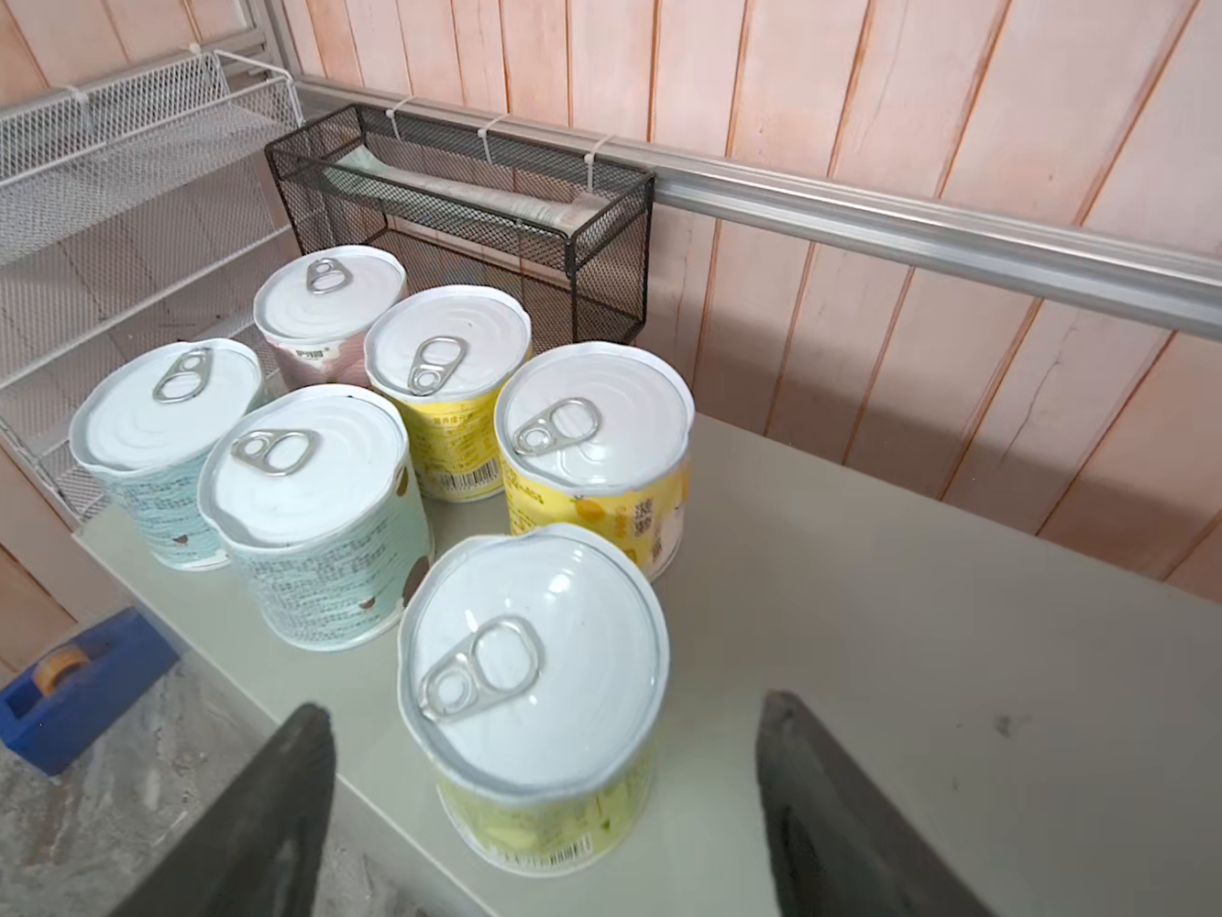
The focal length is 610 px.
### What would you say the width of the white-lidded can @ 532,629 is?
6.9 cm

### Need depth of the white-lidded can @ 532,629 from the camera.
17.3 cm

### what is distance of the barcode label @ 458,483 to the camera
27.5 cm

